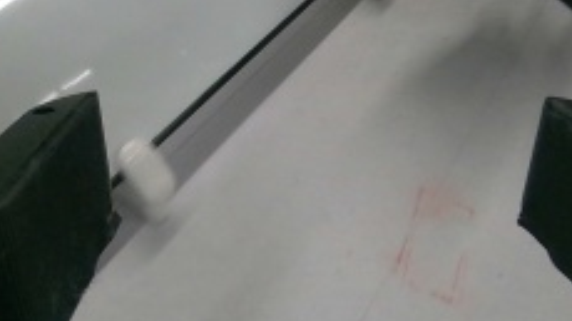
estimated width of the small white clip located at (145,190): 1.6 centimetres
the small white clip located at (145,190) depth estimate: 16.8 centimetres
